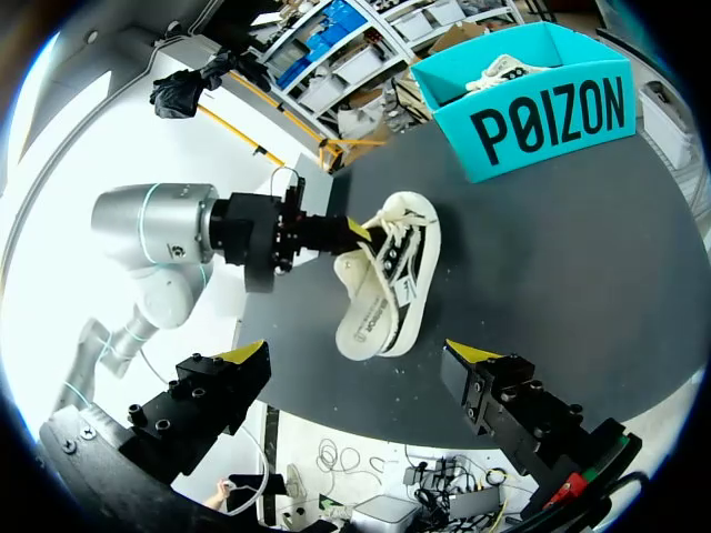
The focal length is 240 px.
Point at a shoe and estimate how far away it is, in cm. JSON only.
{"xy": [386, 280], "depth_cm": 29.1}
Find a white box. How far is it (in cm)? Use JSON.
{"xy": [367, 61], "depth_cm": 146.0}
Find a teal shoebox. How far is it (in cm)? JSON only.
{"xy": [497, 130], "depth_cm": 25.1}
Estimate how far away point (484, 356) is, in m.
0.08
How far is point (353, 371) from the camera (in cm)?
36.1
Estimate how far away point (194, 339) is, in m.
1.25
